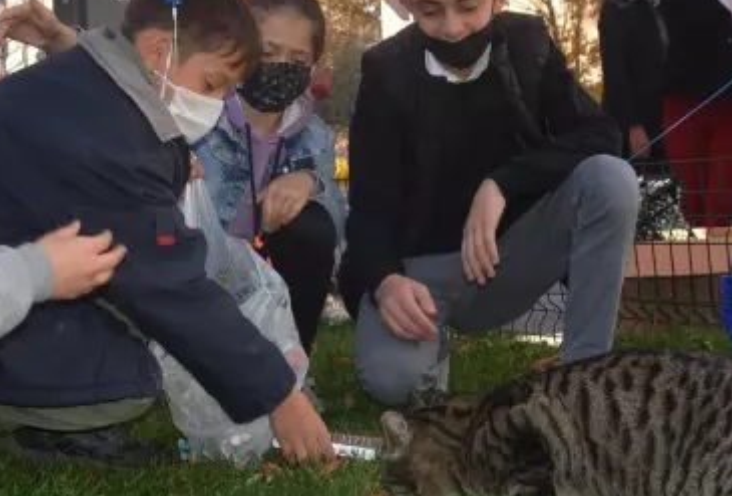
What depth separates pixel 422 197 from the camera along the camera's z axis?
450cm

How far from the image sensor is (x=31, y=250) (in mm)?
2548

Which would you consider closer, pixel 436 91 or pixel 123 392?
pixel 123 392

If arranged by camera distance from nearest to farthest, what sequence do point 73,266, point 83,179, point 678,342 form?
point 73,266
point 83,179
point 678,342

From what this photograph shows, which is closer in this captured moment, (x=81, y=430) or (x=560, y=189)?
(x=81, y=430)

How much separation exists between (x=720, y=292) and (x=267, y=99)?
227 centimetres

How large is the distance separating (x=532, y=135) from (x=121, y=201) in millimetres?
1714

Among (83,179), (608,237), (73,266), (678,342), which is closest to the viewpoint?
(73,266)

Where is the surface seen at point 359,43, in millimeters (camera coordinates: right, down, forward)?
(-125, -4323, 28040)

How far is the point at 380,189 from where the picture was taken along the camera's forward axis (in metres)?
4.48

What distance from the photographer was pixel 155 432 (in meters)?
4.33

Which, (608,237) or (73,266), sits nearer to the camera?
(73,266)

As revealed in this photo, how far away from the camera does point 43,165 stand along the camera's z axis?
3.19 meters

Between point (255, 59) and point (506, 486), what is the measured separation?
128 cm

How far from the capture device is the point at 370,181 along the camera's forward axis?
449 cm

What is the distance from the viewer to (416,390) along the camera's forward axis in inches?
172

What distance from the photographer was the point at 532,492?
3.08 meters

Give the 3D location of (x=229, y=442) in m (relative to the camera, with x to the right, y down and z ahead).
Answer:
(-0.38, 0.54, 3.70)

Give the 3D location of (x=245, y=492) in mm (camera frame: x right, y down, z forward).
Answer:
(-285, 581, 3180)

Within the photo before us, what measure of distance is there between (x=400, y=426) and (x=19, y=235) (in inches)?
40.8

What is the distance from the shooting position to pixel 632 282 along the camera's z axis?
617 cm

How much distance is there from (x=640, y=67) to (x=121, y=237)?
4948 mm

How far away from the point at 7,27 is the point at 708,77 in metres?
4.12
